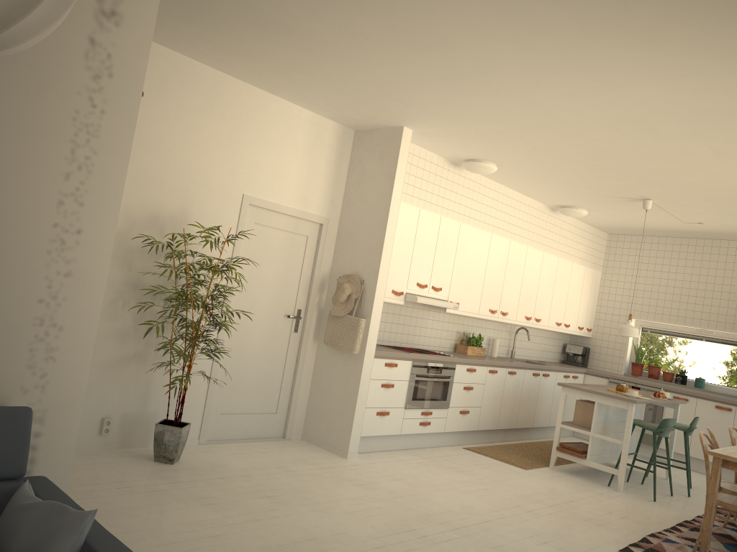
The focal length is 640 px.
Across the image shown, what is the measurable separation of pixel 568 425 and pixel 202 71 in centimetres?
469

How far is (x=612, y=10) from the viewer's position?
3008 mm

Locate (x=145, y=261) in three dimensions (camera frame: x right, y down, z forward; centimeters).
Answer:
(-161, -7, 461)

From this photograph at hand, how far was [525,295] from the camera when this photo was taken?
7.79 m

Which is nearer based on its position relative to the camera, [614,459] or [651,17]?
[651,17]

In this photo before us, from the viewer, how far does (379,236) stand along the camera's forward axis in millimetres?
5542

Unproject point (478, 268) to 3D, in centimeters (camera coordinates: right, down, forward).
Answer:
(122, -3, 703)

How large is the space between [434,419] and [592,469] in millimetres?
1851

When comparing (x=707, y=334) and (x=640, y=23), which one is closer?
(x=640, y=23)

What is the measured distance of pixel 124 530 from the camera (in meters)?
3.24

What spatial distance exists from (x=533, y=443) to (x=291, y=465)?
12.1 feet

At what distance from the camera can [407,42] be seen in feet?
12.4

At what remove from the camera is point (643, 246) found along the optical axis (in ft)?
29.3

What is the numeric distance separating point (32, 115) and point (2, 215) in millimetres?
393

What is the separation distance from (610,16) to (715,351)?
658 centimetres

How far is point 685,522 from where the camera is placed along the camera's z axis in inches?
202

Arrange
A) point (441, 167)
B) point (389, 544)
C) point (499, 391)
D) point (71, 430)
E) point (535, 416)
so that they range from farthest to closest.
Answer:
point (535, 416) → point (499, 391) → point (441, 167) → point (389, 544) → point (71, 430)

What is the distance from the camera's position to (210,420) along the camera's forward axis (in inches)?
203

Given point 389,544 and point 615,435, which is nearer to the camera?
point 389,544

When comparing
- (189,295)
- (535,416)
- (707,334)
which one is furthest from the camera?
(707,334)

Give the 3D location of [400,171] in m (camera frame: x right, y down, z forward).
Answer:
(0.28, -0.87, 5.56)

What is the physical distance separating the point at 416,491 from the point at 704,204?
4.22m

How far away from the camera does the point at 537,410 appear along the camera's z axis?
7796 millimetres
